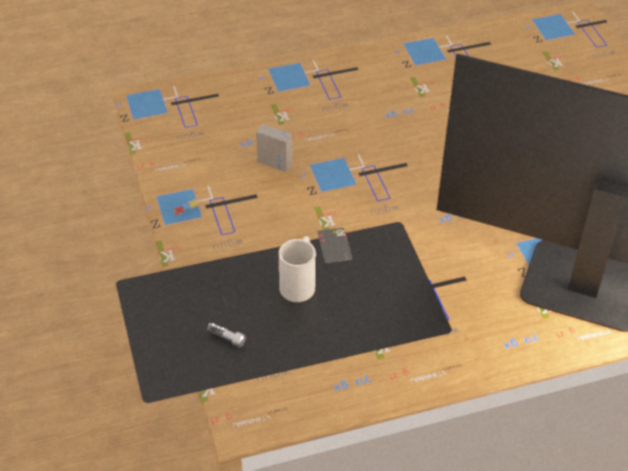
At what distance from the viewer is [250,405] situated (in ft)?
6.61

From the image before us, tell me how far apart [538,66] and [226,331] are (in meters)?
1.02

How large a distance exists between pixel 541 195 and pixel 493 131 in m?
0.16

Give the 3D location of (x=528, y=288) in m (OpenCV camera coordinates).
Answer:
(0.403, 0.100, 2.184)

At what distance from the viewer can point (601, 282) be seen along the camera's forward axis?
2.20 meters

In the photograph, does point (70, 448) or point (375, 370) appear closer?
point (375, 370)

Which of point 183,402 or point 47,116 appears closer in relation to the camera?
point 183,402

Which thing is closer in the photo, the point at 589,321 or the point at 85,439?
the point at 589,321

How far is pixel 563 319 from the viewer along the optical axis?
7.049 ft

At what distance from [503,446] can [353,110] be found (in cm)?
107.8

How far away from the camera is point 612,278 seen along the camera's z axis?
7.231 ft

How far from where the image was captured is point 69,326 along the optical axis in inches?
123.91

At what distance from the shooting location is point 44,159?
3582 mm

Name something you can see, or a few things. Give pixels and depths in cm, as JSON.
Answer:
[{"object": "box", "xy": [274, 148], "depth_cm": 236.6}, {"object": "mug", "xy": [297, 270], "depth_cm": 210.3}]

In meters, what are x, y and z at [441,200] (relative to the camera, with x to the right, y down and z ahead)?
(0.238, -0.065, 2.177)

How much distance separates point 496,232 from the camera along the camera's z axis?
2295 mm

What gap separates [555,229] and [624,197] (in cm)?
17.9

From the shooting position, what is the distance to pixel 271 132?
2.35 meters
